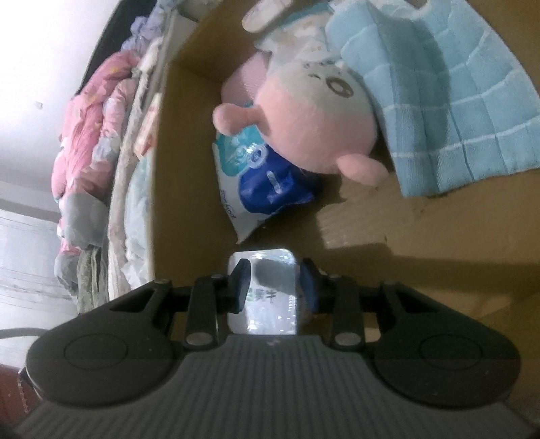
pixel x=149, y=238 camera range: 17.9 centimetres
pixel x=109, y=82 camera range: 111.9 centimetres
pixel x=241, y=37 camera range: 27.6 centimetres
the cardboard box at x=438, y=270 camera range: 14.5 centimetres
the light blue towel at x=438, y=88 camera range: 14.2 centimetres
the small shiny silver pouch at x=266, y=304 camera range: 12.8 centimetres
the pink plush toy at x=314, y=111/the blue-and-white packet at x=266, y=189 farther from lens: the blue-and-white packet
